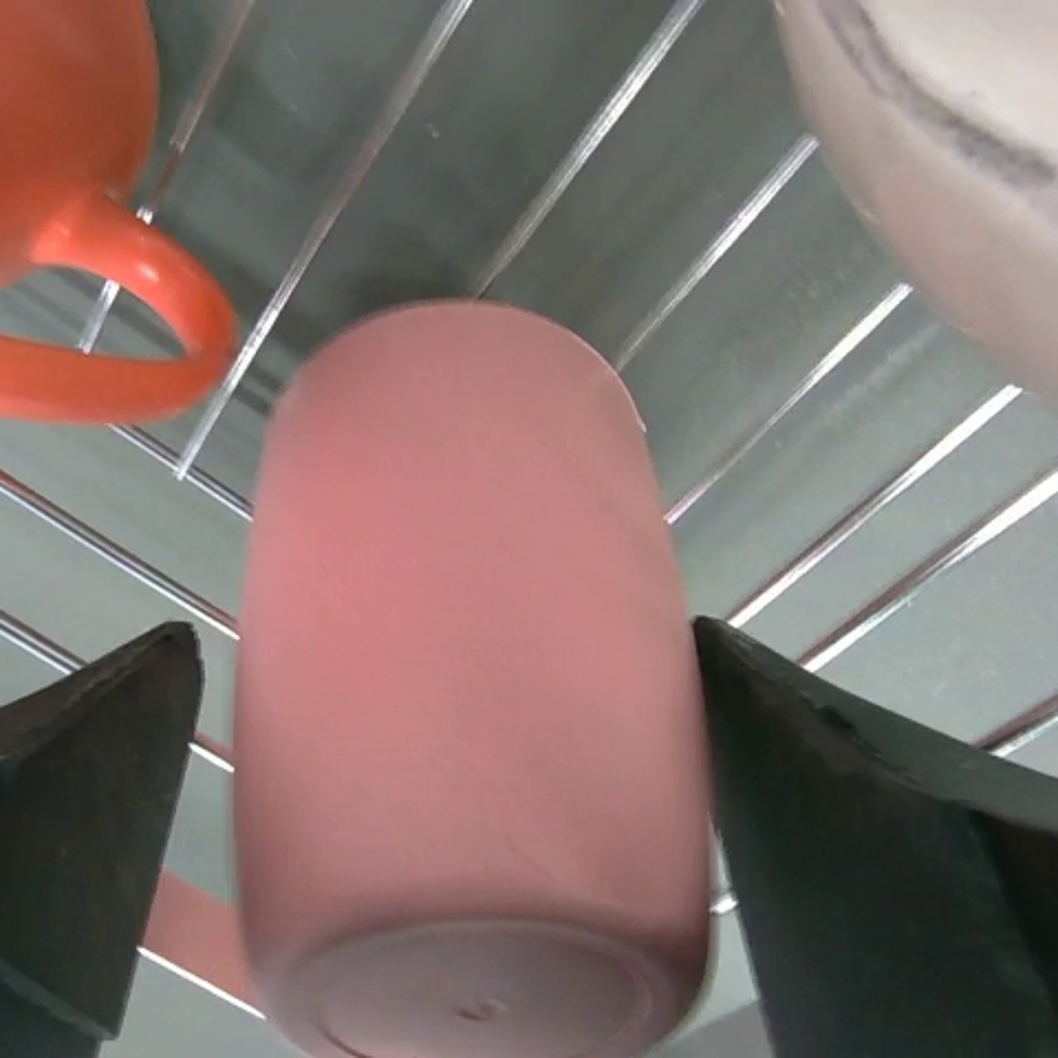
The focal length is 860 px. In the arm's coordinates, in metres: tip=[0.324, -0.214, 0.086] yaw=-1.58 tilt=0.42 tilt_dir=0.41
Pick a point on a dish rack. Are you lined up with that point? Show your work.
Dish rack: at (860, 563)
Where the gripper would land: (439, 641)
Gap right in the image ≈ 0.088 m
Gap up in the image ≈ -0.017 m (as if seen from straight overhead; perspective puts the point's pixel above the landing spot)
Image right, in the arm's axes = (cos(yaw), sin(yaw)) = (cos(-1.58), sin(-1.58)) = (-0.009, -1.000)
Image up, in the arm's axes = (-sin(yaw), cos(yaw)) = (1.000, -0.009)
Move = gap right × image right + gap up × image up = 0.088 × (-0.009, -1.000) + (-0.017) × (1.000, -0.009) = (-0.018, -0.088) m
New position = tip + move = (0.324, -0.214) + (-0.018, -0.088) = (0.306, -0.302) m
Distance to move = √((-0.018)² + (-0.088)²) = 0.090 m
Lined up (within 0.02 m)? 0.090 ≥ 0.02, so no
